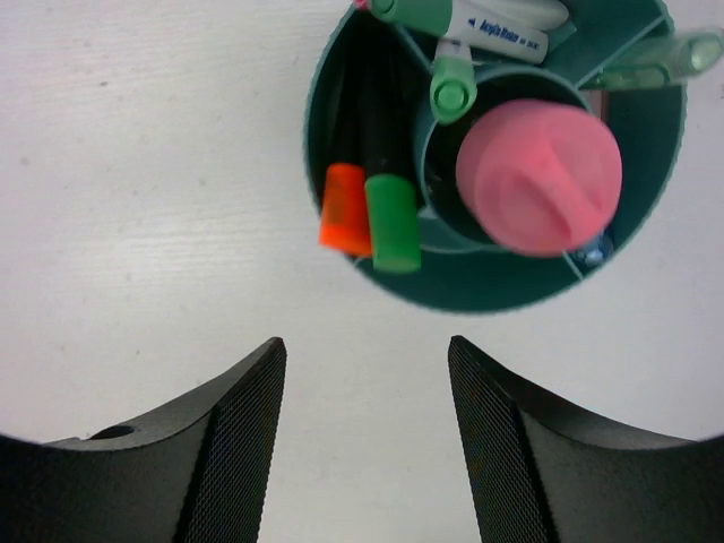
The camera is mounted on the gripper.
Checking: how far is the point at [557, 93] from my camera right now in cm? ~14.5 cm
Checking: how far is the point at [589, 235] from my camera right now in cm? ~12.4 cm
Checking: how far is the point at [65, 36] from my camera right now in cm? ~23.8 cm
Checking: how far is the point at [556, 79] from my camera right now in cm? ~14.1 cm
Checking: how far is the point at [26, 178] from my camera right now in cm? ~27.1 cm
